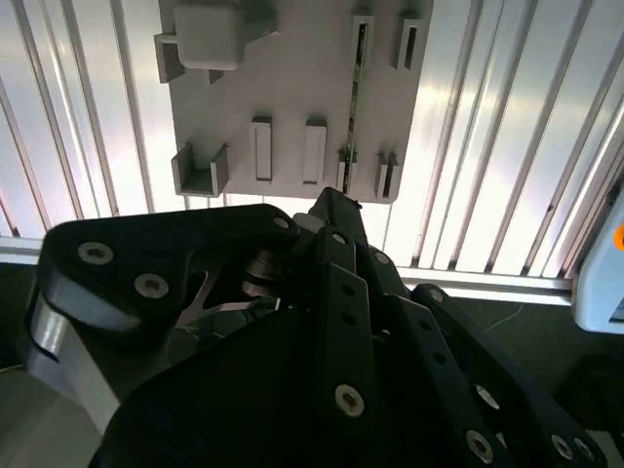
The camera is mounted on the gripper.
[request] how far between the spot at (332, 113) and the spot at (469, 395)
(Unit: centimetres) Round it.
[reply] approximately 28 cm
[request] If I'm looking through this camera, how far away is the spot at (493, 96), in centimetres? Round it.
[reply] approximately 32 cm
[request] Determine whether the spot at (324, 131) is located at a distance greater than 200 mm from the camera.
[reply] yes
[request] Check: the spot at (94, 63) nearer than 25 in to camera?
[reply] yes
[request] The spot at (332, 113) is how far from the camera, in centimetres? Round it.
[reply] approximately 33 cm
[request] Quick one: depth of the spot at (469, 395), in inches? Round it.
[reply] approximately 3 in
